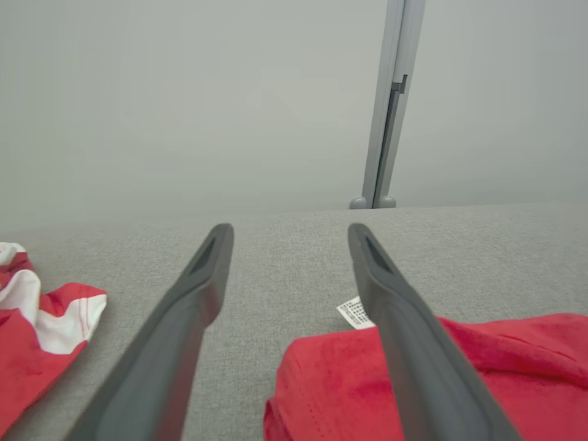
How far into the scene is the spot at (565, 144), counting from the camera (m)? Leave out the unit. 0.659
Distance of the spot at (242, 116) from the lens (m)? Leave out the unit. 0.575
If I drew a straight line from the spot at (242, 116) to the spot at (565, 144), how long would it be (m)? Leave out the unit. 0.737
From the camera, how far is the spot at (117, 262) (m)? Leave out the unit. 0.293
how far away is the spot at (182, 297) from the camera in this shot
Measure in m. Leave out the unit. 0.075
